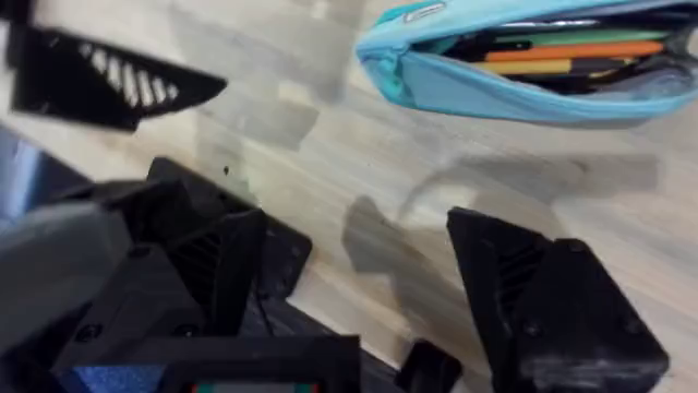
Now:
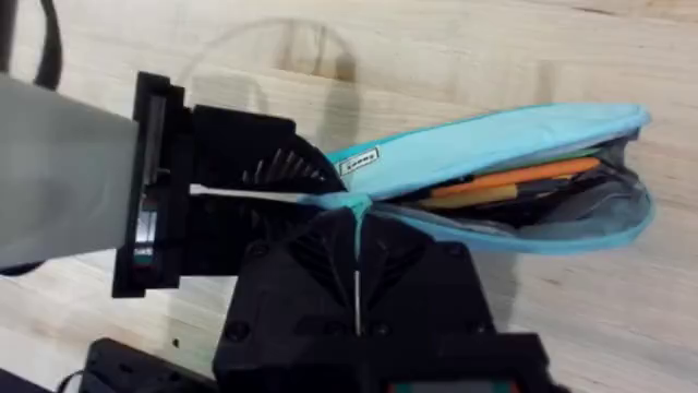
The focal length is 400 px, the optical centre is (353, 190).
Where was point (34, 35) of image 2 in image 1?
out of view
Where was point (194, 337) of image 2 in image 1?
[242, 168]
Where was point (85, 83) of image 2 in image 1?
out of view
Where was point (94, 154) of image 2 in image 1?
out of view
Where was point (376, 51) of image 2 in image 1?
out of view
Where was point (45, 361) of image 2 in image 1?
[111, 169]
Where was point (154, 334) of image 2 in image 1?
[206, 160]
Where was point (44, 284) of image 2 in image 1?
hidden
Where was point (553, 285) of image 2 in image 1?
[581, 168]
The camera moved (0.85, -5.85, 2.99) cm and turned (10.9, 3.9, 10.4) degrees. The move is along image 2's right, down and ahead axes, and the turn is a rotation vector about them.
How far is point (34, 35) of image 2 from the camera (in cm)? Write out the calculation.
In image 1: out of view, so can't triangulate
Depth ≈ 43.2 cm
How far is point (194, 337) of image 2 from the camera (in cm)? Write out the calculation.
In image 1: (242, 168)
Lens distortion: small
Corrected for the turn = (242, 168) rotated by (-10.9, -3.9, -10.4) degrees = (215, 268)
Shift in y = 268 - 337 = -69 px
Pixels from centre = 268 - 190 = 78 px
Depth = (focal length · move down - pixels from centre · move ahead) / shift = (400 · (-5.85) - 78 · 2.99) / (-69) = (-2340 - 233.22) / (-69) = -2573.22 / (-69) = 37.3 cm
